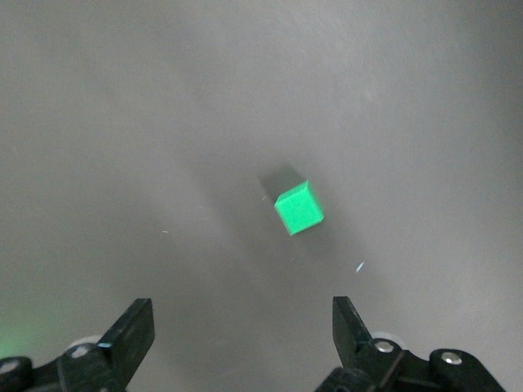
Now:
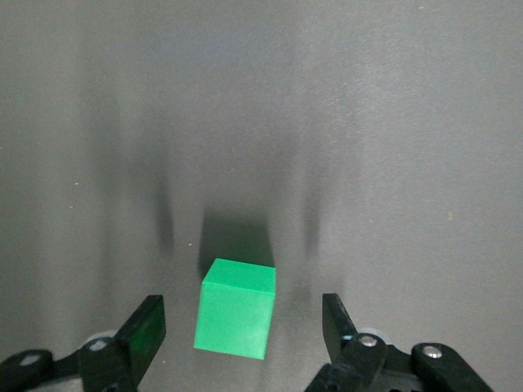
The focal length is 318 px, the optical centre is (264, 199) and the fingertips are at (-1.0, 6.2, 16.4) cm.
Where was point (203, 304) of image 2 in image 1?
[283, 216]
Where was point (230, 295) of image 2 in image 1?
[296, 199]
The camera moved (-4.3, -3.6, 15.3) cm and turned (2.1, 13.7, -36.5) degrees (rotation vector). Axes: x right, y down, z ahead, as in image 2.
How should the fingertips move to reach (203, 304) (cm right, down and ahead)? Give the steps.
In image 1: (283, 216)
Lens distortion: small
Without the rotation = (283, 216) rotated by (-2.1, -13.7, 36.5) degrees = (193, 212)
Disparity in y = 212 - 304 = -92 px
Pixels from centre = 212 - 199 = 13 px
Depth = (focal length · move down - pixels from centre · move ahead) / disparity = (318 · (-3.6) - 13 · 15.3) / (-92) = (-1144.8 - 198.9) / (-92) = -1343.7 / (-92) = 14.6 cm
Right of the camera = (x - centre x) · depth / focal length = (203 - 264) · 14.6 / 318 = -2.8 cm
Down from the camera = (y - centre y) · depth / focal length = (304 - 199) · 14.6 / 318 = 4.8 cm
Offset = (right, down, depth) - fingertips = (-2.8, 4.8, 14.6) - (-1.0, 6.2, 16.4) = (-1.8, -1.4, -1.8) cm
Between the fingers? maybe
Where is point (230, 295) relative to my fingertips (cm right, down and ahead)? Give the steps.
In image 1: (296, 199)
Lens distortion: small
Without the rotation = (296, 199) rotated by (-2.1, -13.7, 36.5) degrees = (215, 206)
Disparity in y = 206 - 295 = -89 px
Pixels from centre = 206 - 199 = 7 px
Depth = (focal length · move down - pixels from centre · move ahead) / disparity = (318 · (-3.6) - 7 · 15.3) / (-89) = (-1144.8 - 107.1) / (-89) = -1251.9 / (-89) = 14.1 cm
Right of the camera = (x - centre x) · depth / focal length = (230 - 264) · 14.1 / 318 = -1.5 cm
Down from the camera = (y - centre y) · depth / focal length = (295 - 199) · 14.1 / 318 = 4.3 cm
Offset = (right, down, depth) - fingertips = (-1.5, 4.3, 14.1) - (-1.0, 6.2, 16.4) = (-0.5, -1.9, -2.3) cm
Between the fingers? no
